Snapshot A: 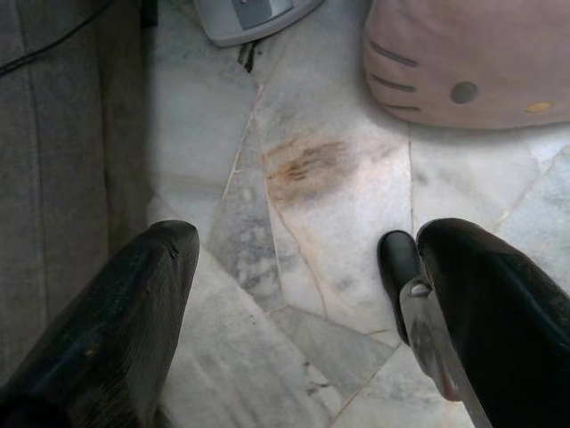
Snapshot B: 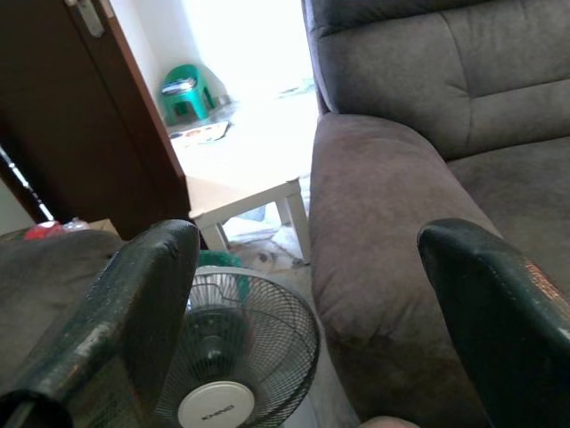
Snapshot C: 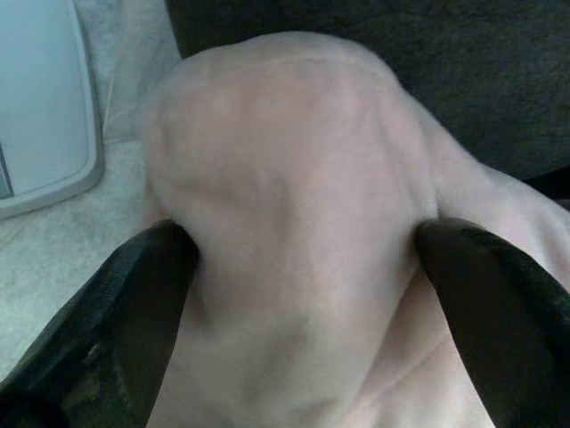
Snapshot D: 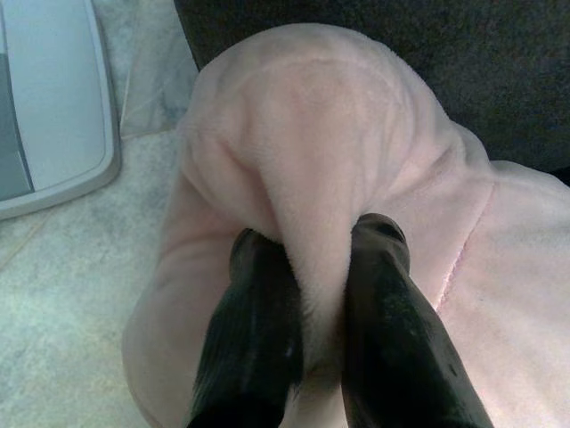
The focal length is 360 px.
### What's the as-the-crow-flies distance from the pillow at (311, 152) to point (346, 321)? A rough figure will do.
Approx. 3 cm

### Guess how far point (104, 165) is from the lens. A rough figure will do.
Approx. 34 cm

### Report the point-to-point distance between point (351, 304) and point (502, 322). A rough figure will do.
Approx. 7 cm

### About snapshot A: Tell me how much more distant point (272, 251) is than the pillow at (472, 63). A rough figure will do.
Approx. 22 cm

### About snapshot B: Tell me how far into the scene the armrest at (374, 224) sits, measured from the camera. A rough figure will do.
Approx. 46 cm

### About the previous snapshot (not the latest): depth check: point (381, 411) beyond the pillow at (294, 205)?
Yes

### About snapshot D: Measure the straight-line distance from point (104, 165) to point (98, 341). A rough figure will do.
Approx. 16 cm

